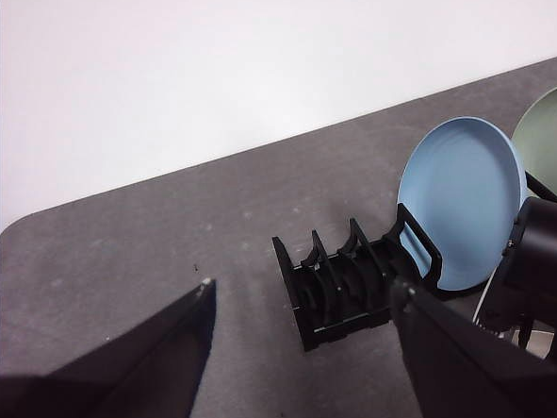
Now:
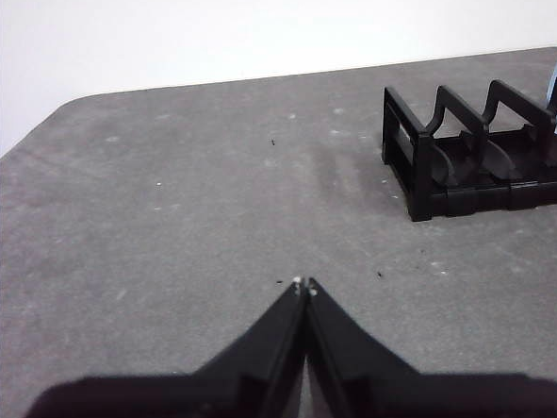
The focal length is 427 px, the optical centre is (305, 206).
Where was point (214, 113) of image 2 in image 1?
[141, 232]
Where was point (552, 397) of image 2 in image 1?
on the gripper
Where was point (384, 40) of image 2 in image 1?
[278, 119]
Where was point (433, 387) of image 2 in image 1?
on the gripper
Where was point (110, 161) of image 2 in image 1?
[62, 315]
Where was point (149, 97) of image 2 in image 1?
[78, 214]
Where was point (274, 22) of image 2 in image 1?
[178, 125]
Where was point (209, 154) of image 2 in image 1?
[144, 291]
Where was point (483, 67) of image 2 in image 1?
[364, 136]
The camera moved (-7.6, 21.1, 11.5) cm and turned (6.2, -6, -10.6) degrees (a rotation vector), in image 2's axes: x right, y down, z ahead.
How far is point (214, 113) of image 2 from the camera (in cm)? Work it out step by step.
Match in image 1: (141, 232)
Lens distortion: small
Without the rotation = (141, 232) rotated by (-6.2, 6, 10.6) degrees = (183, 251)
Shift in y = 251 - 113 = 138 px
Pixels from centre = 251 - 206 = 45 px
Depth = (focal length · move down - pixels from centre · move ahead) / shift = (427 · 21.1 - 45 · 11.5) / 138 = (9009.7 - 517.5) / 138 = 8492.2 / 138 = 61.5 cm
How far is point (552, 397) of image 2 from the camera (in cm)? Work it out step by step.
Match in image 1: it moves with the camera, so can't triangulate
Depth ≈ 5.3 cm
